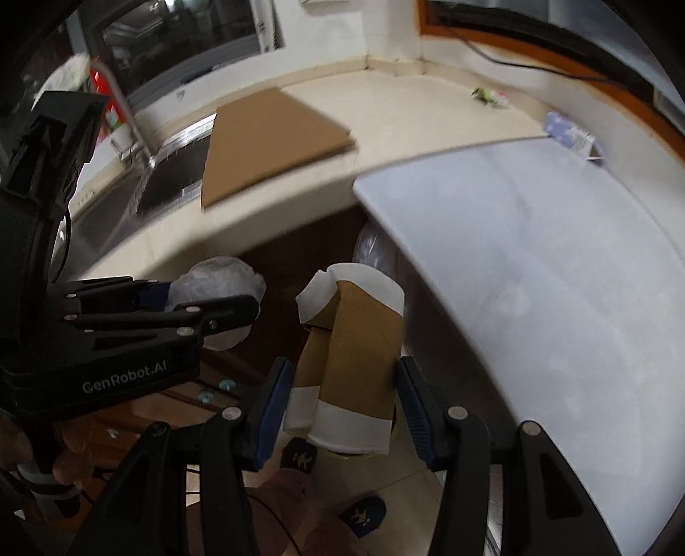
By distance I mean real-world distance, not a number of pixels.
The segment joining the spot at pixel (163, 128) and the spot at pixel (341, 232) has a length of 586 millimetres.
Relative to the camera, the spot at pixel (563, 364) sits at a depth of 107 millimetres.
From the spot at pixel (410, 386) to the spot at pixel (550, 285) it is 124 millimetres.
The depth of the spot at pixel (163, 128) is 447 millimetres.
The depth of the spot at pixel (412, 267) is 160 millimetres.
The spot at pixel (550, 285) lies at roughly 133 millimetres from the camera.
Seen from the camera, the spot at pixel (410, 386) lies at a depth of 92 millimetres.
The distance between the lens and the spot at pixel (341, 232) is 286 millimetres.
